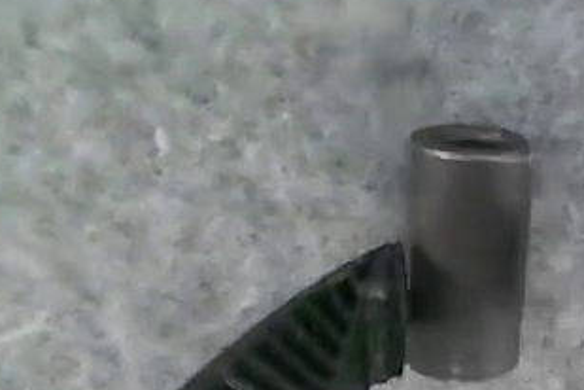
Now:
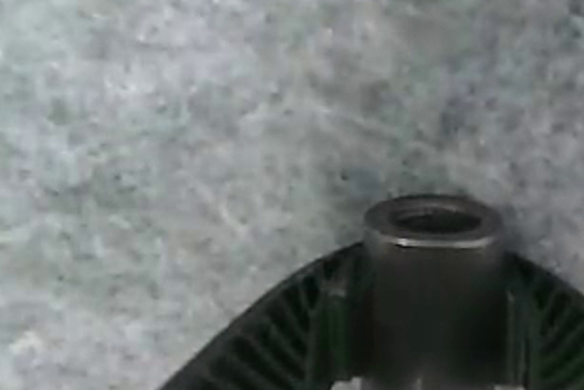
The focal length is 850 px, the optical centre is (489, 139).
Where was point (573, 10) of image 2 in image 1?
[27, 40]
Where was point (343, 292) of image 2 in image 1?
on the gripper
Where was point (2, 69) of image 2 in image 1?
out of view
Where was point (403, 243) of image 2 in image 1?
moved
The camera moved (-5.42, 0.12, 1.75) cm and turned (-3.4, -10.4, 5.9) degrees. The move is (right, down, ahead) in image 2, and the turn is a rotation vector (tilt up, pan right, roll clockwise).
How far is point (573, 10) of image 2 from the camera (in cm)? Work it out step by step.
Same point in image 1: (27, 40)
Lens distortion: small
Corrected for the turn = (27, 40) rotated by (3.4, 10.4, -5.9) degrees = (199, 35)
Shift in x = 199 − 573 = -374 px
Pixels from centre = 199 − 489 = -290 px
Depth = (focal length × move right − pixels from centre × move ahead) ÷ shift = (850 × (-5.42) − (-290) × 1.75) ÷ (-374) = (-4607 − (-507.5)) ÷ (-374) = -4099.5 ÷ (-374) = 11.0 cm
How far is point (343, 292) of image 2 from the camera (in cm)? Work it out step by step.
Same point in image 1: it moves with the camera, so can't triangulate
Depth ≈ 10.8 cm
